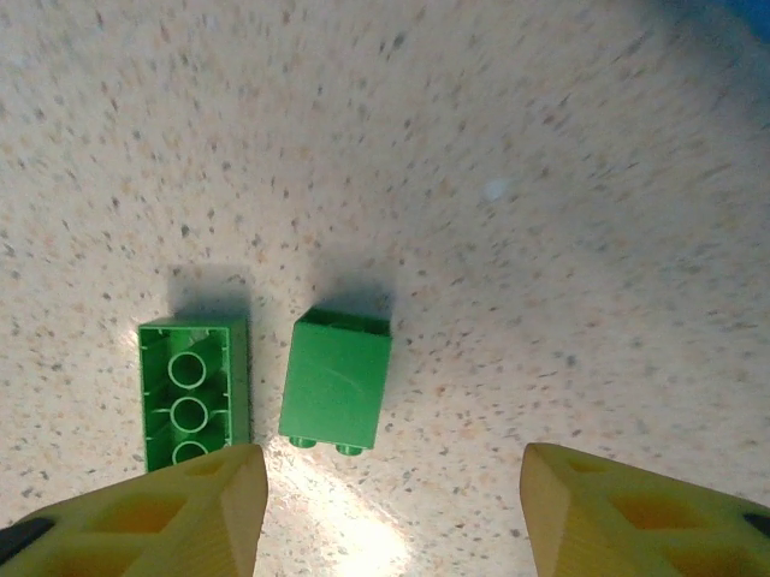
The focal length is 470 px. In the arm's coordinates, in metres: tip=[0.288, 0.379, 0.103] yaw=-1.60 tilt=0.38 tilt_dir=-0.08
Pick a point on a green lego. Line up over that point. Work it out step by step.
Green lego: pixel (341, 351)
Going straight down, the gripper lands at: (389, 387)
Error right in the picture ≈ -0.015 m
Error up in the picture ≈ 0.013 m
Picture right, in the arm's axes = (cos(yaw), sin(yaw)) = (cos(-1.60), sin(-1.60)) = (-0.029, -1.000)
Picture up, in the arm's axes = (-sin(yaw), cos(yaw)) = (1.000, -0.029)
Move = error right × picture right + error up × picture up = -0.015 × (-0.029, -1.000) + 0.013 × (1.000, -0.029) = (0.013, 0.015) m
Goal = tip + move = (0.288, 0.379) + (0.013, 0.015) = (0.301, 0.394) m
Distance to move = √(0.013² + 0.015²) = 0.01985 m
Lined up to begin with (within 0.02 m)? 0.01985 < 0.02, so yes
